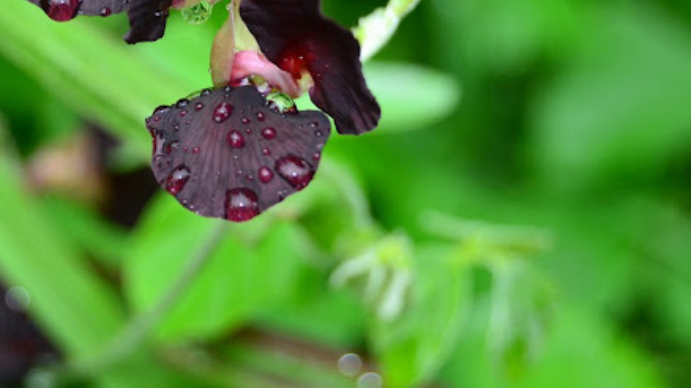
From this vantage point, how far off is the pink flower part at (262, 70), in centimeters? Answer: Roughly 13.1 cm from the viewpoint.
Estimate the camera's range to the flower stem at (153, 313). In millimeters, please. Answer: About 169 mm from the camera.
